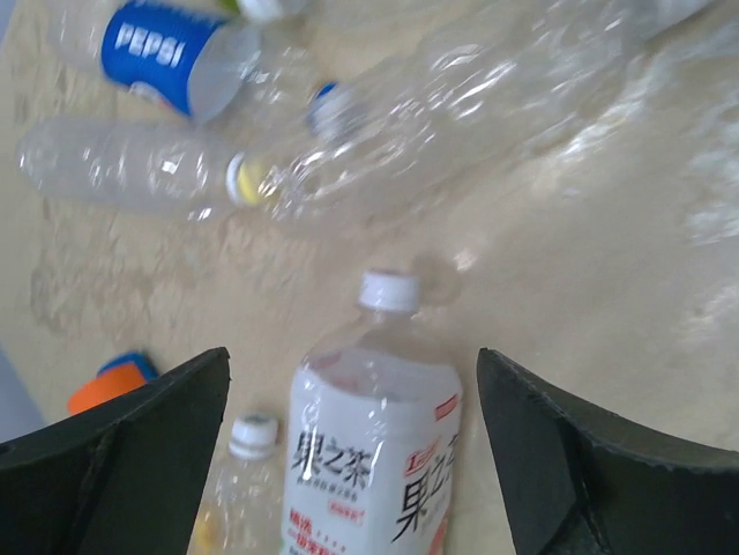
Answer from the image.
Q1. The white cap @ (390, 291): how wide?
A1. 18 mm

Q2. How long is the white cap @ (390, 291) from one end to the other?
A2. 28 mm

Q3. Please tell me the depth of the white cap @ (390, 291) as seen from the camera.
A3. 217 mm

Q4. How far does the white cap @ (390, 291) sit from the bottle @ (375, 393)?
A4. 48 mm

